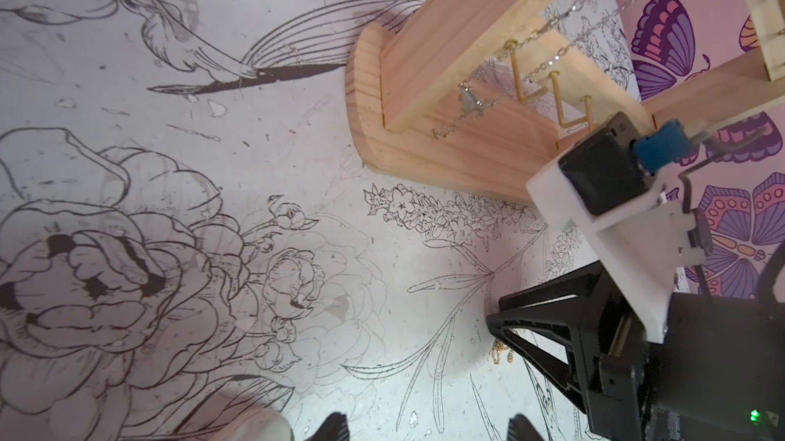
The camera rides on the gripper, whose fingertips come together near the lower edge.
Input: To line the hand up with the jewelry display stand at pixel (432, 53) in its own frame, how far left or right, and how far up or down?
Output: 0.001 m right; 0.096 m up.
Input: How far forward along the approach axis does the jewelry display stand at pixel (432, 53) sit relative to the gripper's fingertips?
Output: 0.129 m.
